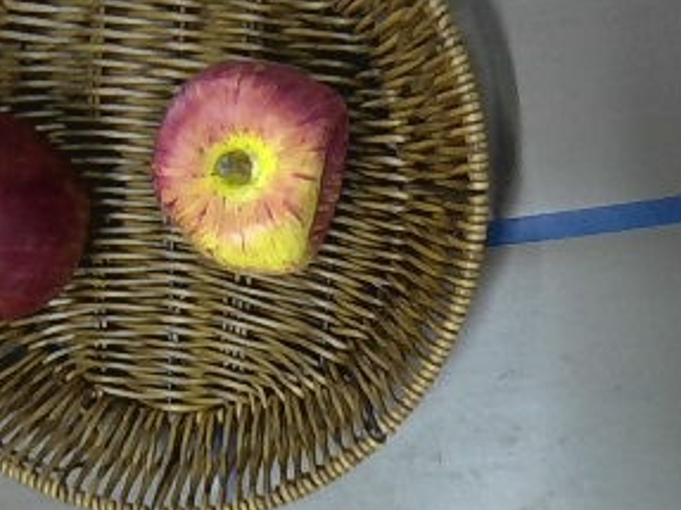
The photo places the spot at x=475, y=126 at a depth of thirty-seven centimetres.
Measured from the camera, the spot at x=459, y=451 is forty-three centimetres away.
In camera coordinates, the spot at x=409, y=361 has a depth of forty centimetres.
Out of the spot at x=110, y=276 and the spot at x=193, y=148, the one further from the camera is the spot at x=110, y=276.
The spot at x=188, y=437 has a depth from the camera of forty-four centimetres.
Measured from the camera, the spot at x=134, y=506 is forty-two centimetres away.
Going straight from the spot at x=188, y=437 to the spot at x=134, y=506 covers four centimetres.
